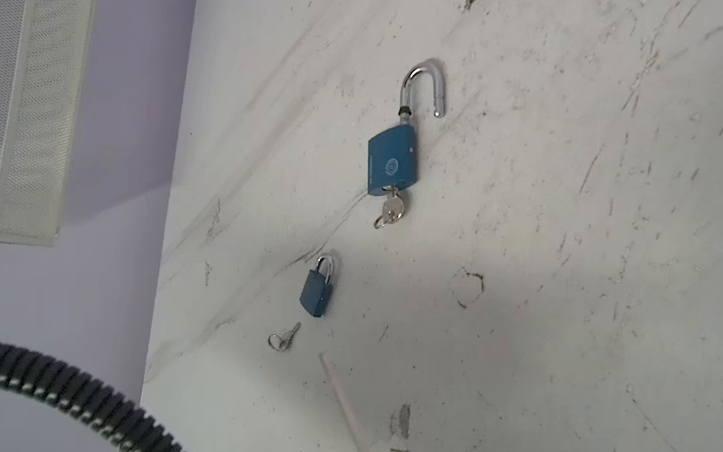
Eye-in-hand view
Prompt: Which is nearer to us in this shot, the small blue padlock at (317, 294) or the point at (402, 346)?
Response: The point at (402, 346).

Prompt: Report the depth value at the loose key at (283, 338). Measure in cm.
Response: 41 centimeters.

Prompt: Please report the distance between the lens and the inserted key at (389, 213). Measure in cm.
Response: 31 centimeters.

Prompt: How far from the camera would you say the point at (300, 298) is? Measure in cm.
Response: 38 centimeters.

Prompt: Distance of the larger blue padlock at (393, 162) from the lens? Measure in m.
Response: 0.31 meters.

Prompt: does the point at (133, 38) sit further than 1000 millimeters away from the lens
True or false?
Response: False.

